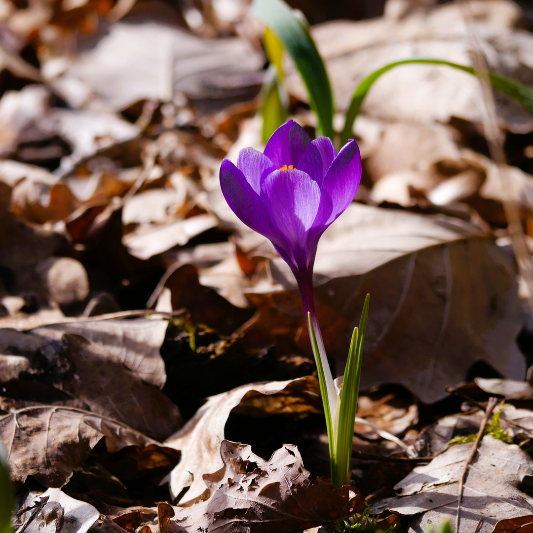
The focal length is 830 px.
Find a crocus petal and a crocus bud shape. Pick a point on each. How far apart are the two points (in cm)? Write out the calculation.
Crocus petal: pixel (294, 213), depth ~ 20.8 cm
Crocus bud shape: pixel (292, 193), depth ~ 20.5 cm
Difference across the image ~ 0.5 cm
Depth difference = 20.8 - 20.5 = 0.3 cm
Total distance = sqrt(difference across the image**2 + depth difference**2) = sqrt(0.5**2 + 0.3**2) = 0.6 cm
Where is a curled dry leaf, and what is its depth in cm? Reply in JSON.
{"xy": [53, 445], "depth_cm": 23.7}
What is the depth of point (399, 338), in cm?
30.2
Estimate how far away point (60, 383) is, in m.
0.262
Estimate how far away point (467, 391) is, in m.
0.296
